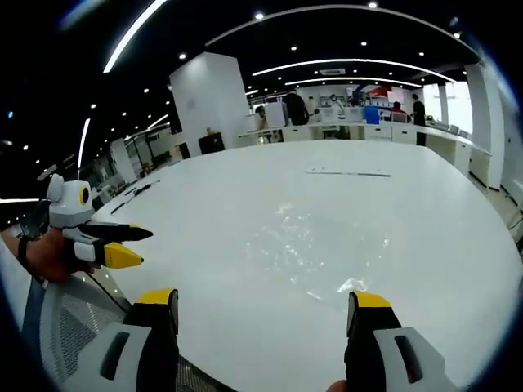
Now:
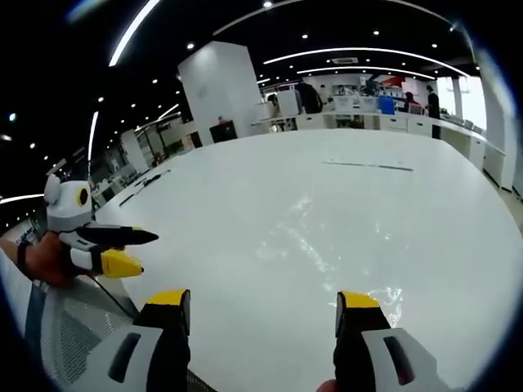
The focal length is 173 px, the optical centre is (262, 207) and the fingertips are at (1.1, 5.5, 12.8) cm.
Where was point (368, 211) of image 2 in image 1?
[352, 216]
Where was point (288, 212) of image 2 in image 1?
[275, 219]
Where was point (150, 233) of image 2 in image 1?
[146, 230]
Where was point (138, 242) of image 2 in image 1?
[135, 238]
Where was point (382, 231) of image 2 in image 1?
[366, 235]
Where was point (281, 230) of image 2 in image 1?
[269, 234]
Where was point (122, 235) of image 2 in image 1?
[120, 232]
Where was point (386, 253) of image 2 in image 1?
[369, 255]
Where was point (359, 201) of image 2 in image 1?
[342, 207]
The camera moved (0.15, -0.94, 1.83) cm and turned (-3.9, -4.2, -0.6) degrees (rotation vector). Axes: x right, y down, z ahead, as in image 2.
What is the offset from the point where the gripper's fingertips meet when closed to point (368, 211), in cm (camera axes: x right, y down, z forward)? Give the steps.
Same point in image 1: (352, 216)
Lens distortion: too large to triangulate
Depth by eye ≈ 27.6 cm
Right of the camera ≈ 19.8 cm
Down from the camera ≈ 0.7 cm
From the fingertips = (right, down, depth) − fingertips = (19.8, 0.7, 27.6) − (1.1, 5.5, 12.8) = (18.7, -4.8, 14.8) cm
Between the fingers? no
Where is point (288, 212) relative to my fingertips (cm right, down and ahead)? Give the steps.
Same point in image 1: (275, 219)
Lens distortion: small
Corrected for the turn = (275, 219) rotated by (3.9, 4.2, 0.6) degrees = (288, 207)
Disparity in y = 207 − 212 = -5 px, too small to triangulate
Depth by eye ≈ 33.4 cm
Right of the camera ≈ 5.2 cm
Down from the camera ≈ 1.1 cm
From the fingertips = (right, down, depth) − fingertips = (5.2, 1.1, 33.4) − (1.1, 5.5, 12.8) = (4.1, -4.4, 20.6) cm
Between the fingers? no
